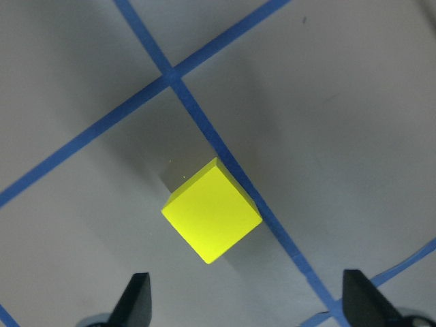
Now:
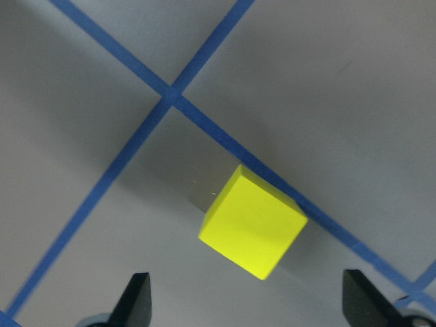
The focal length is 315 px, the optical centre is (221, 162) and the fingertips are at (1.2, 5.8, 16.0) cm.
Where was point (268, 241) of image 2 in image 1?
[221, 230]
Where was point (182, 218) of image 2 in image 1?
[148, 191]
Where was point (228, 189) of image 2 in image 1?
[199, 176]
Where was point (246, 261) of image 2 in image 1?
[198, 243]
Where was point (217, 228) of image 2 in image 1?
[179, 208]
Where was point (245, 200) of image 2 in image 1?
[212, 189]
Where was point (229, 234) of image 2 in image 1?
[190, 216]
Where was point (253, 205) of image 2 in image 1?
[218, 196]
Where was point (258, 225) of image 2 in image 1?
[217, 214]
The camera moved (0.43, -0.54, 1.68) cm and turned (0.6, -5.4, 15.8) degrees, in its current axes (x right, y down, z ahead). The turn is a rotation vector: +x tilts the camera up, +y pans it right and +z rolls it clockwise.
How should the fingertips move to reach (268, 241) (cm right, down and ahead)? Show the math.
Same point in image 1: (221, 230)
Lens distortion: small
Corrected for the turn = (221, 230) rotated by (-0.6, 5.4, -15.8) degrees = (270, 227)
Shift in y = 227 − 241 = -14 px
Pixels from centre = 227 − 162 = 65 px
Depth = (focal length × move down − pixels from centre × move ahead) ÷ shift = (315 × (-0.54) − 65 × 1.68) ÷ (-14) = (-170.1 − 109.2) ÷ (-14) = -279.3 ÷ (-14) = 19.9 cm
Right of the camera = (x − centre x) × depth ÷ focal length = (268 − 221) × 19.9 ÷ 315 = 3.0 cm
Down from the camera = (y − centre y) × depth ÷ focal length = (241 − 162) × 19.9 ÷ 315 = 5.0 cm
From the fingertips = (right, down, depth) − fingertips = (3.0, 5.0, 19.9) − (1.2, 5.8, 16.0) = (1.8, -0.8, 3.9) cm
Between the fingers? no
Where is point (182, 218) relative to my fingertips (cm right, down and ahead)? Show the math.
Same point in image 1: (148, 191)
Lens distortion: small
Corrected for the turn = (148, 191) rotated by (-0.6, 5.4, -15.8) degrees = (189, 208)
Shift in y = 208 − 218 = -10 px
Pixels from centre = 208 − 162 = 46 px
Depth = (focal length × move down − pixels from centre × move ahead) ÷ shift = (315 × (-0.54) − 46 × 1.68) ÷ (-10) = (-170.1 − 77.28) ÷ (-10) = -247.38 ÷ (-10) = 24.7 cm
Right of the camera = (x − centre x) × depth ÷ focal length = (182 − 221) × 24.7 ÷ 315 = -3.1 cm
Down from the camera = (y − centre y) × depth ÷ focal length = (218 − 162) × 24.7 ÷ 315 = 4.4 cm
From the fingertips = (right, down, depth) − fingertips = (-3.1, 4.4, 24.7) − (1.2, 5.8, 16.0) = (-4.3, -1.4, 8.7) cm
Between the fingers? no
